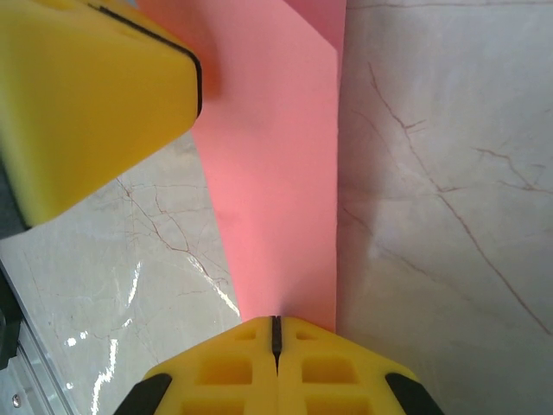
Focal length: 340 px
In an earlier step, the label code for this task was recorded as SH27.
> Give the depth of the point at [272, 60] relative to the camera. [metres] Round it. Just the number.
0.07
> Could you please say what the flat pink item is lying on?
A marble-patterned surface
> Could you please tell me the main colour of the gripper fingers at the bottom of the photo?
Yellow
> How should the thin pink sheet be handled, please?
Grip it gently to avoid creasing
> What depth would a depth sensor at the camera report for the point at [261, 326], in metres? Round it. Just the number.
0.08
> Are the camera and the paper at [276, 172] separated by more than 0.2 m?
no
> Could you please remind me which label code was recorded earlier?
SH27
